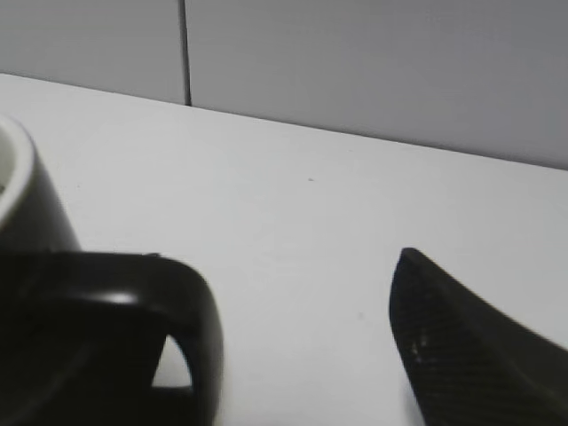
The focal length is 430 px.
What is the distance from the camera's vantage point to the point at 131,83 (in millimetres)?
294

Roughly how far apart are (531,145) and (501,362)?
0.711ft

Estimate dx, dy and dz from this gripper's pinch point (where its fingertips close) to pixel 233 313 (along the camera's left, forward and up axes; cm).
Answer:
(1.7, 2.7, -1.4)

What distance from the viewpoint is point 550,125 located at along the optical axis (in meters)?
0.243

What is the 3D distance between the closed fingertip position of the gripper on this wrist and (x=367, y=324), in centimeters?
4.4

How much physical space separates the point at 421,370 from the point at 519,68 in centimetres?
18.9

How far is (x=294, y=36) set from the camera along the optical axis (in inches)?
9.83

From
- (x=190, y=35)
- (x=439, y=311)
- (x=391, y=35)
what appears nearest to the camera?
(x=439, y=311)

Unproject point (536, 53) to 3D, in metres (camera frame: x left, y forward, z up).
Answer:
(-0.128, 0.224, 0.073)

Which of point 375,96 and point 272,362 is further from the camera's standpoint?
point 375,96

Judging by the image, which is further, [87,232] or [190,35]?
[190,35]

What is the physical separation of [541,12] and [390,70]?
7.5 centimetres

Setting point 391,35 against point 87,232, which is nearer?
point 87,232

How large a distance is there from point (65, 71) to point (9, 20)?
0.149 feet

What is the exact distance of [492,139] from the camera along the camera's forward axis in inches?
10.05

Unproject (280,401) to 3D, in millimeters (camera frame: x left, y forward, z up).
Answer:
(1, 124, -58)

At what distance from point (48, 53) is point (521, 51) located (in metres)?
0.290

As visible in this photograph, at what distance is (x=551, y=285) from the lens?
0.171m

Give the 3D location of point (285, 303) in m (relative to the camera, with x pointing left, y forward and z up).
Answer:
(0.000, 0.155, -0.038)

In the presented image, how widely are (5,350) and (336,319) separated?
0.101 m

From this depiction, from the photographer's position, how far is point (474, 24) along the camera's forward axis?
223mm

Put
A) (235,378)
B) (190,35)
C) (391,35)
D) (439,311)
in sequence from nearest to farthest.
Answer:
(439,311)
(235,378)
(391,35)
(190,35)

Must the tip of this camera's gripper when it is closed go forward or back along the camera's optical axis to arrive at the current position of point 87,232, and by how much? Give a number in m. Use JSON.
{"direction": "forward", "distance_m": 0.057}

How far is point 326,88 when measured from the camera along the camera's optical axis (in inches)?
10.36

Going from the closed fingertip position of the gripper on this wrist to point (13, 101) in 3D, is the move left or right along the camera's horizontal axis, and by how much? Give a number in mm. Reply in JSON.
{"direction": "left", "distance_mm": 165}

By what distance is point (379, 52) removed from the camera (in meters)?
0.243

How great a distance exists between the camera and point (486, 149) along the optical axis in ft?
0.852
